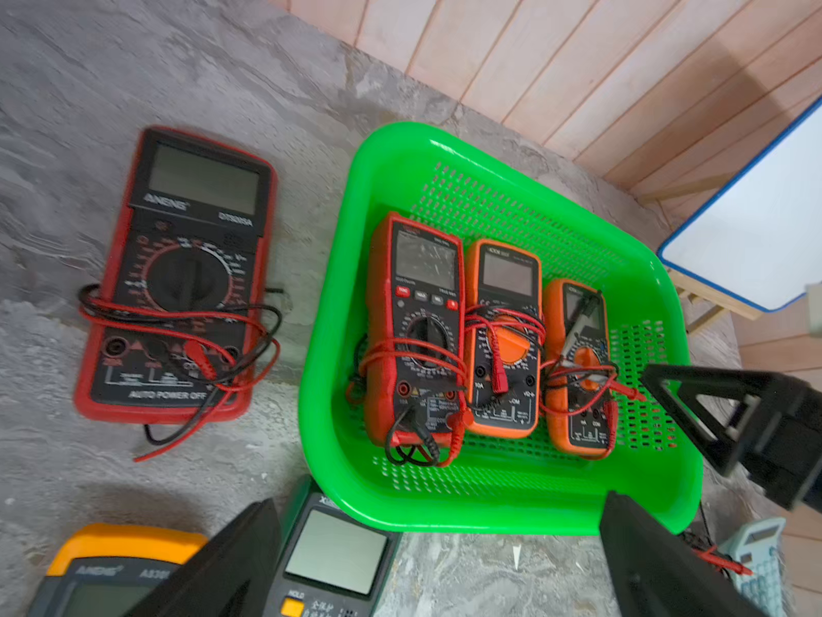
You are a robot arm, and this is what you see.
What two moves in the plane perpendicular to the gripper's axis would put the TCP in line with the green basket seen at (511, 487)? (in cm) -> 5.5 to the right and 13.8 down
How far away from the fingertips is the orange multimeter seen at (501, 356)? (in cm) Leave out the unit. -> 21.8
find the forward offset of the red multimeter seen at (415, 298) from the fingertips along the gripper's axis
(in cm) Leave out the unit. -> 18.1
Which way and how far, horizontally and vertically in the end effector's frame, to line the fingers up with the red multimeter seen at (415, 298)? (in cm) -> 1.8 to the left and 2.2 down
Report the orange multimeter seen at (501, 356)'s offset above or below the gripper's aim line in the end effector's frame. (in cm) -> 8.0 down
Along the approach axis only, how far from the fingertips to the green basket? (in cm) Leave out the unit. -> 11.6
